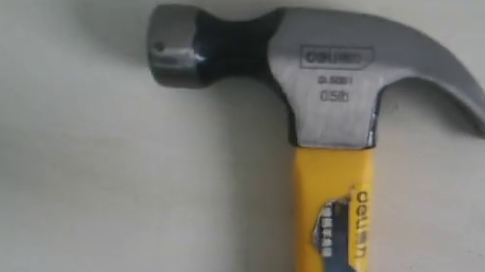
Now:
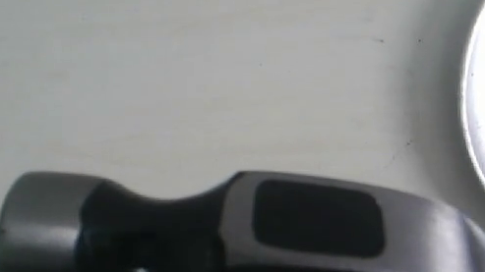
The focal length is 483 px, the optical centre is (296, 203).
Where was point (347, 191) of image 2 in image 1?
moved
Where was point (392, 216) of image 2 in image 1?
moved
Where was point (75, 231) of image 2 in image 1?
moved
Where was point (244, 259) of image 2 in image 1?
moved
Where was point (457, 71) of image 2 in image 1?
out of view
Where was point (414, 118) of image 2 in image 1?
out of view
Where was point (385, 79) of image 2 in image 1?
out of view
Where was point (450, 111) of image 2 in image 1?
out of view
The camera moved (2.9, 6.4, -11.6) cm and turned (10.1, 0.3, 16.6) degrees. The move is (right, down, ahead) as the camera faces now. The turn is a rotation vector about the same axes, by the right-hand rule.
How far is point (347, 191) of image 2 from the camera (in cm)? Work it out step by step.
Match in image 1: it moved, so can't triangulate
Depth: about 8.1 cm
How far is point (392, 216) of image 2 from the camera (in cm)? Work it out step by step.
Match in image 1: it moved, so can't triangulate
Depth: about 7.9 cm
